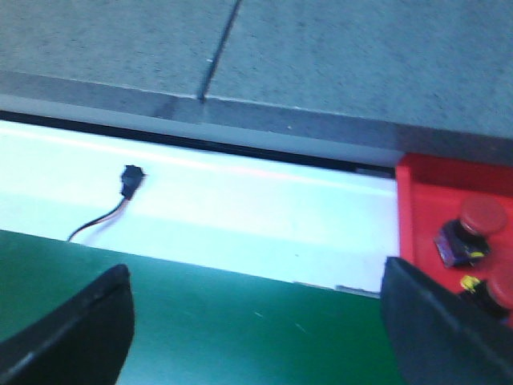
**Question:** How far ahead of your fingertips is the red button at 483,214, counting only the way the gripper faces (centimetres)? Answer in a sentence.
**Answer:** The forward distance from the fingertips along the gripper's axis to the red button at 483,214 is 19.9 cm.

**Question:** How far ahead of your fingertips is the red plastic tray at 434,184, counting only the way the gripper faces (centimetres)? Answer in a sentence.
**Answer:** The forward distance from the fingertips along the gripper's axis to the red plastic tray at 434,184 is 30.5 cm.

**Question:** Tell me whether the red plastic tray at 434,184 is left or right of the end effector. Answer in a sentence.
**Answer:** For alignment with the red plastic tray at 434,184, the direction of travel is right.

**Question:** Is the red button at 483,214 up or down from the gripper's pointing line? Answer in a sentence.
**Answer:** In the gripper's frame, the vertical direction toward the red button at 483,214 is down.

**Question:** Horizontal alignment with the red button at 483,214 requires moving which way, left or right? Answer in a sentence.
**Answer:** Horizontally, the red button at 483,214 is offset from the gripper to the right.

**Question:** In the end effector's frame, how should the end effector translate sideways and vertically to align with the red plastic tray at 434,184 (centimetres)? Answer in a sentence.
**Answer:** To line the gripper up with the red plastic tray at 434,184 in its own frame, it should move 19.6 cm to the right and 8.3 cm down.

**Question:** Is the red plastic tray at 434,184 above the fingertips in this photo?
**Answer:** Yes.

